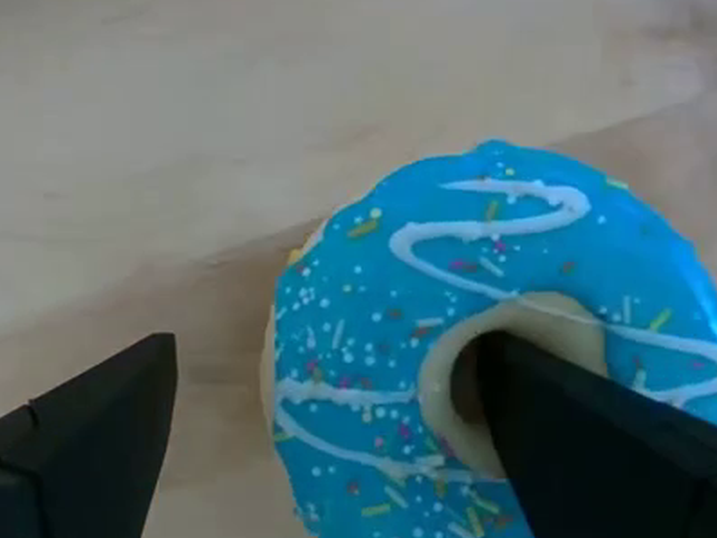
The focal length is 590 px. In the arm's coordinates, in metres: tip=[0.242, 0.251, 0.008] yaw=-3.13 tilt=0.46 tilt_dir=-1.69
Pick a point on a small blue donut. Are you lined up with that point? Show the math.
Small blue donut: at (501, 221)
Spot straight below the gripper: (332, 362)
Offset right in the picture ≈ 0.022 m
Offset up in the picture ≈ 0.023 m
Picture right, in the arm's axes = (cos(yaw), sin(yaw)) = (cos(-3.13), sin(-3.13)) = (-1.000, -0.012)
Picture up, in the arm's axes = (-sin(yaw), cos(yaw)) = (0.012, -1.000)
Move = offset right × picture right + offset up × picture up = 0.022 × (-1.000, -0.012) + 0.023 × (0.012, -1.000) = (-0.022, -0.023) m
Target = tip + move = (0.242, 0.251) + (-0.022, -0.023) = (0.220, 0.228) m
Length of the move = √((-0.022)² + (-0.023)²) = 0.032 m
Lined up (within 0.02 m)? 0.032 ≥ 0.02, so no
